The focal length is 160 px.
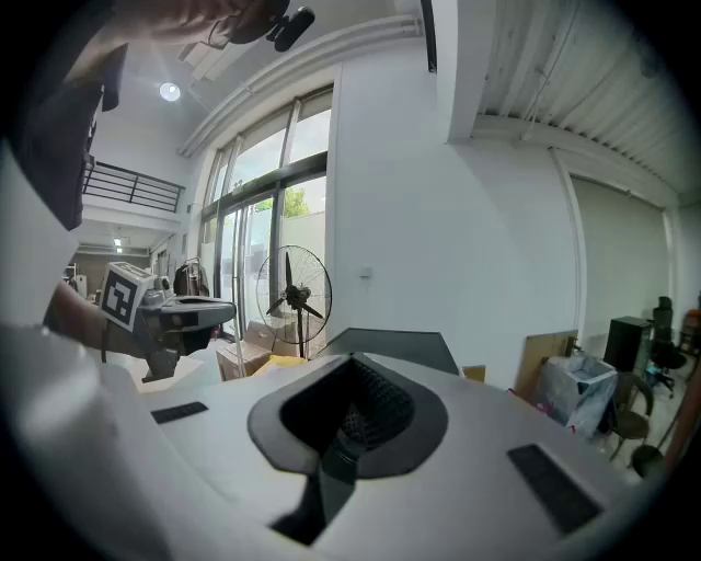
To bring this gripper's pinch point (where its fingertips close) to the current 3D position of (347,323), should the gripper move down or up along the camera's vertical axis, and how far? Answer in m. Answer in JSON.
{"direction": "down", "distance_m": 0.391}

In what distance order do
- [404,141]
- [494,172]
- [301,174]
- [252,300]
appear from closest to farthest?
[494,172]
[404,141]
[301,174]
[252,300]

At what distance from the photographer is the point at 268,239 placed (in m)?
2.290

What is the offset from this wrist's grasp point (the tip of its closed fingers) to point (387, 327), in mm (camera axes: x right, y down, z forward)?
(293, 389, 1265)

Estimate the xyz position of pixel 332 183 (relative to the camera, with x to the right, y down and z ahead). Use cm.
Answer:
(-21.7, -93.5, 155.3)

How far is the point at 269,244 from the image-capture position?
7.279 ft

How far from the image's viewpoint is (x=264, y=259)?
2.315 meters

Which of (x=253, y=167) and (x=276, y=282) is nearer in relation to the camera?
(x=276, y=282)

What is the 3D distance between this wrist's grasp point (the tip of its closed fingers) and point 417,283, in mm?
1293

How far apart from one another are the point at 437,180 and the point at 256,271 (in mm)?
2618

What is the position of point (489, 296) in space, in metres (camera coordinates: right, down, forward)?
(1.062, 0.164, 1.089)

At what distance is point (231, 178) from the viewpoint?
2.783 m

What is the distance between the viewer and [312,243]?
202.0cm

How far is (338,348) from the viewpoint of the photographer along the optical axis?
0.818 meters

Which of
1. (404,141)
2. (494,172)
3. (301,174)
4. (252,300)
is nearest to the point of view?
(494,172)

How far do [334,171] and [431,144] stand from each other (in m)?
0.981

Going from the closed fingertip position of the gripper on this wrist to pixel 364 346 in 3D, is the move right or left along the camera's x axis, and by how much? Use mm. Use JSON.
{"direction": "right", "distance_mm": 63}

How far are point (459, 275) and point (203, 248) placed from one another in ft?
16.005

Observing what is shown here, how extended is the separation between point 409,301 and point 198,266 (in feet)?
12.206

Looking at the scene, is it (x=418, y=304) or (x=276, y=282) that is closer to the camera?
(x=418, y=304)

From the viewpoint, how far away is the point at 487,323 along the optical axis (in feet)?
3.558

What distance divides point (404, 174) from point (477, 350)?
161.6 cm

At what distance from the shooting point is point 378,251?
1400mm

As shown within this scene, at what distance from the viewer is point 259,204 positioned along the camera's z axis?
2413 mm

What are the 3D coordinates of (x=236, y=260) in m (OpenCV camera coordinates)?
(-2.066, -0.269, 2.552)

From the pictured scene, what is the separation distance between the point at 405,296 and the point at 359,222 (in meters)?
0.758

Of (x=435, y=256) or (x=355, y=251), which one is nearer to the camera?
(x=435, y=256)
